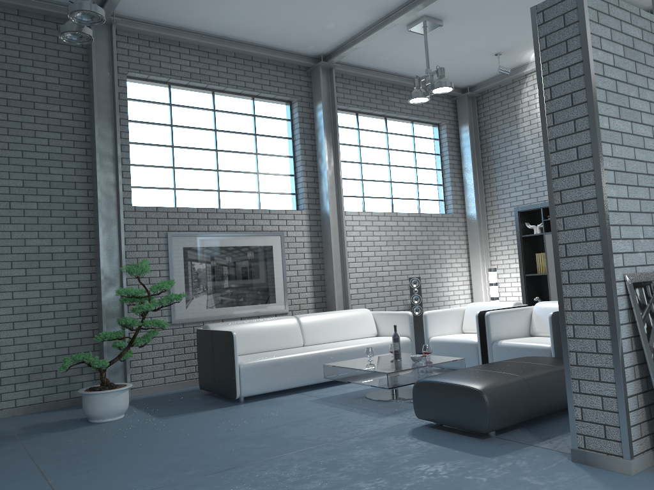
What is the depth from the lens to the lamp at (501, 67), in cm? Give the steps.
Edges: (495, 53), (507, 75)
Real size across the view ≈ 33.5 cm
Size in the image = √((507 - 495)² + (75 - 53)²) = 25 px
Focal length ≈ 570 px
Distance = focal length · real size / size in the image = 570 · 33.5 / 25 = 763.8 cm
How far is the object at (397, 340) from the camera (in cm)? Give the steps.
Edges: (394, 324), (397, 360)
Real size across the view ≈ 33.0 cm
Size in the image = √((397 - 394)² + (360 - 324)²) = 36 px
Distance = focal length · real size / size in the image = 570 · 33.0 / 36 = 522.5 cm
